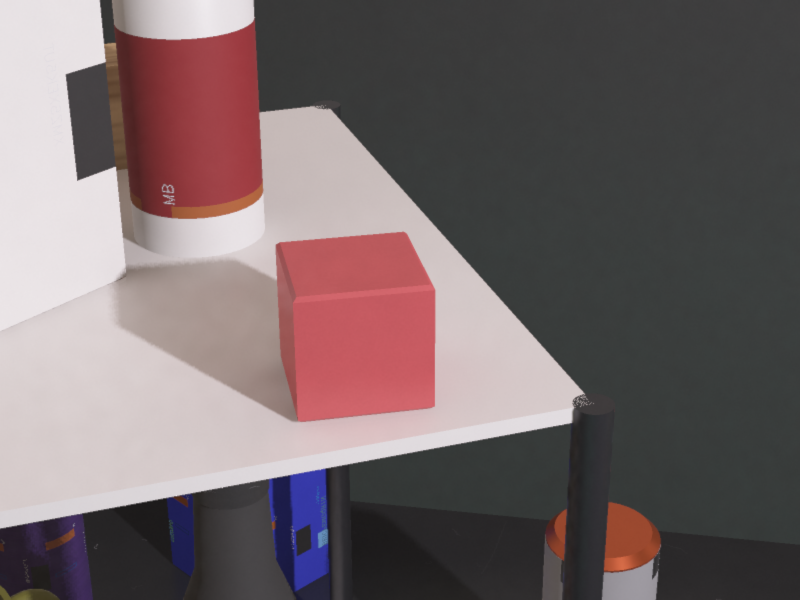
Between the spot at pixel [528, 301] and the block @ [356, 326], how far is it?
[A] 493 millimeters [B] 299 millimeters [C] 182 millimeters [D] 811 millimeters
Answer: [D]
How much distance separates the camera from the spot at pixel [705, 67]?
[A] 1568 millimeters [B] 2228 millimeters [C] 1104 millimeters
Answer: [C]
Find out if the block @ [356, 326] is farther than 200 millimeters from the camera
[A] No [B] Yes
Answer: [B]
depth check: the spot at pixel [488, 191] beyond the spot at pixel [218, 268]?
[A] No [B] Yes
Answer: [B]
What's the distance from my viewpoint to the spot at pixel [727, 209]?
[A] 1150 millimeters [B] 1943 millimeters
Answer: [A]
